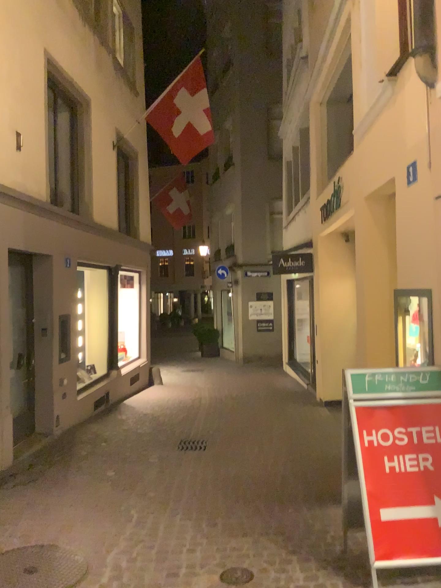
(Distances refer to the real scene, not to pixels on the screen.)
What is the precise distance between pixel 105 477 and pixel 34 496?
703 millimetres

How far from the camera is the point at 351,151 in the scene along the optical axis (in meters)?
4.93

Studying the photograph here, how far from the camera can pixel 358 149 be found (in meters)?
4.82

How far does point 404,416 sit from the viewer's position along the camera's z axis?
2945 mm

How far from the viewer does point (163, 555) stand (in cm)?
306

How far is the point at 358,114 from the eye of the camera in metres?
4.57

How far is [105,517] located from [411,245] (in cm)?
312

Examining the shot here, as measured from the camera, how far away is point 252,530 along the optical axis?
343 centimetres

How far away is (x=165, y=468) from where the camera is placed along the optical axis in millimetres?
4965

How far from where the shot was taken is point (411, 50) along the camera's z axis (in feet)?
10.5

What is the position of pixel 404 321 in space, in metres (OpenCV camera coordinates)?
(1.51, 0.28, 4.01)

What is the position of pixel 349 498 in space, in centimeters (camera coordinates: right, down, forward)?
(92, 150, 347)

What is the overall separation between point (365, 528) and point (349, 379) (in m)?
0.83

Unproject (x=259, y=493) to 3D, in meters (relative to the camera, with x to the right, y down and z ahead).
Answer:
(0.34, 1.77, 4.19)

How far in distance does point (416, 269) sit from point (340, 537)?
2.00 m

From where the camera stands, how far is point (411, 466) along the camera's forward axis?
288 cm
